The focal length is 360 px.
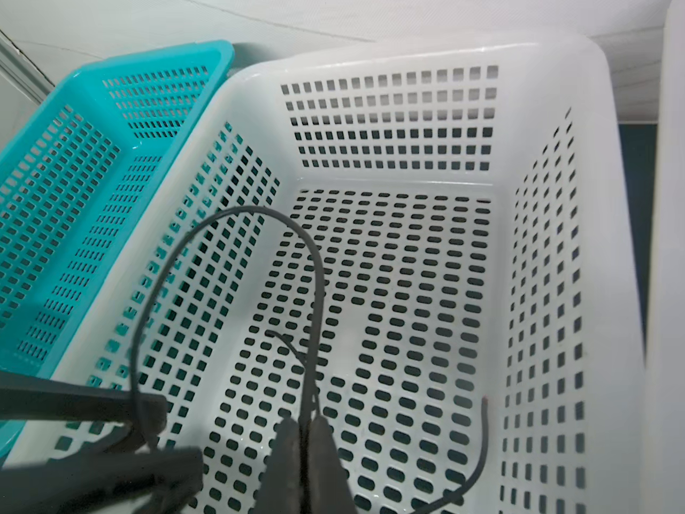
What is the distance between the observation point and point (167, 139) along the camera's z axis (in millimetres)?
439

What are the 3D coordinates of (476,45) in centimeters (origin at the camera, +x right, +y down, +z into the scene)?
(8.5, -12.9, 23.7)

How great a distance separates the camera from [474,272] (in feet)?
0.887

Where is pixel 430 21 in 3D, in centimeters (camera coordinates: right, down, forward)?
(6.9, -17.9, 28.9)

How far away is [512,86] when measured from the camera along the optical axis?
244 mm

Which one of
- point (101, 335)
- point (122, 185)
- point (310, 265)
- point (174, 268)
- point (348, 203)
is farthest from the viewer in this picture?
point (122, 185)

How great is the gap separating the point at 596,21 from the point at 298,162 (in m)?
0.242

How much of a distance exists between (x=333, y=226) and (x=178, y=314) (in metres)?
0.144

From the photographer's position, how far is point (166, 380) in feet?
0.803

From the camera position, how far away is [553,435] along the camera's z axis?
0.165 meters

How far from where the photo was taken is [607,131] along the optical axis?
183 millimetres

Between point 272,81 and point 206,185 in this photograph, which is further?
point 272,81

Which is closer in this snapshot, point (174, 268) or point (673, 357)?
point (673, 357)

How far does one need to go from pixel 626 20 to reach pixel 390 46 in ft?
0.508

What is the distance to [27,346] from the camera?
351 millimetres

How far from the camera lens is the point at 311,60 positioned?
277 mm

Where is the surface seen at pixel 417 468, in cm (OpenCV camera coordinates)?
(4.2, 11.5, 22.4)

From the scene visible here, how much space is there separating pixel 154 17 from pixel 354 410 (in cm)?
41.5

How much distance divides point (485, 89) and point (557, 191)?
3.22 inches

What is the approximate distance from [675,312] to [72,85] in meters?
0.555

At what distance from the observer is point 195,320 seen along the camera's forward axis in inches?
10.41

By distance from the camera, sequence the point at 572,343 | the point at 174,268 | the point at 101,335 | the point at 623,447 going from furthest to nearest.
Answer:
the point at 174,268
the point at 101,335
the point at 572,343
the point at 623,447
